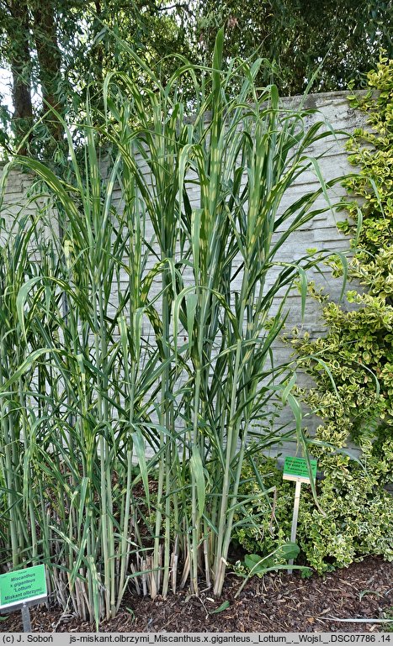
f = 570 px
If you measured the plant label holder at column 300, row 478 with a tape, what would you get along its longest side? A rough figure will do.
Approx. 0.5 m
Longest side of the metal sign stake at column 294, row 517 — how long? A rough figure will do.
Approx. 0.4 m
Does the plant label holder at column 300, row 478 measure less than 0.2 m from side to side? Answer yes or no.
Yes
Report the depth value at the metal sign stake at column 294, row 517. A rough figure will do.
Approx. 2.4 m
